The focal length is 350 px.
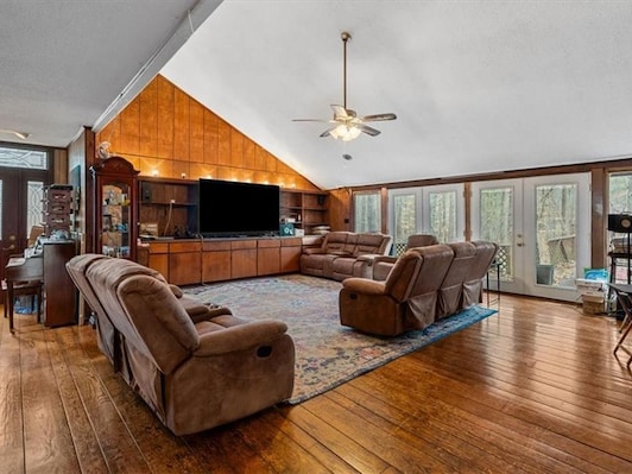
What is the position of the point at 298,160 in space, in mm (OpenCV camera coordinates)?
(-393, -1811, 8376)

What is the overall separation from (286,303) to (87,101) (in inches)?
137

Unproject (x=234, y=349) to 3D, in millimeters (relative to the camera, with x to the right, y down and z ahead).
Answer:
(-477, 667, 2093)

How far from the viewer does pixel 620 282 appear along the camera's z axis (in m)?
5.11

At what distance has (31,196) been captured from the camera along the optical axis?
562 cm

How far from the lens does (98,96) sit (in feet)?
11.7

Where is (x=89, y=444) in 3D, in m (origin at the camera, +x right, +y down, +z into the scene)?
(-1.27, 1.17, 2.02)

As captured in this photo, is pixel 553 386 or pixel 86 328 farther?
pixel 86 328

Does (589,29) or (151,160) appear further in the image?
(151,160)

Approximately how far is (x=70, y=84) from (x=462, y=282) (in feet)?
15.5

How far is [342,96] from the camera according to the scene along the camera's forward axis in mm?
5691

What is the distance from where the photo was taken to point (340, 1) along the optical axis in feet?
13.0

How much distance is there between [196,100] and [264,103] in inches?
68.8

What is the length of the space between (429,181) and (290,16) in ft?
14.1

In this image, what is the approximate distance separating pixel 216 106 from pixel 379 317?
584cm

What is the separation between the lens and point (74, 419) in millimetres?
2281

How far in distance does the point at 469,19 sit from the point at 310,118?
3296 mm

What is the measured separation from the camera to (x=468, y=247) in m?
4.10

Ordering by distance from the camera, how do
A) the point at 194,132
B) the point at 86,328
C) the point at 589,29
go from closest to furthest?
1. the point at 589,29
2. the point at 86,328
3. the point at 194,132

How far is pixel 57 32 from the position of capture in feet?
7.92

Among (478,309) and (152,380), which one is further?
(478,309)

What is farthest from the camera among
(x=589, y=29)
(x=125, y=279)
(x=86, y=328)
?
(x=86, y=328)

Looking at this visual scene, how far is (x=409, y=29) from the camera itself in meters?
3.99
